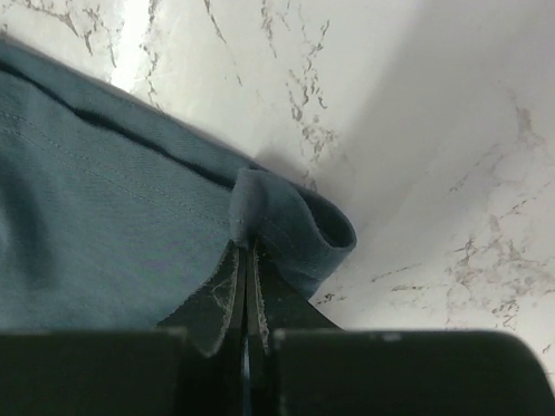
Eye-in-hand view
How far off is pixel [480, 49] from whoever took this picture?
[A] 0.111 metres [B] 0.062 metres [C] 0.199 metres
[A]

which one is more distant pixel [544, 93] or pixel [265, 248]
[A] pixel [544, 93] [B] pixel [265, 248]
[B]

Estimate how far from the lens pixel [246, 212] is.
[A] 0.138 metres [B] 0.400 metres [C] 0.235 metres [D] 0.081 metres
[A]

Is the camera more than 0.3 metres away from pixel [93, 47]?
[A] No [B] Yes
[A]

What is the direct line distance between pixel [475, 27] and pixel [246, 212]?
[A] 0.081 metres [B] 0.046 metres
[A]

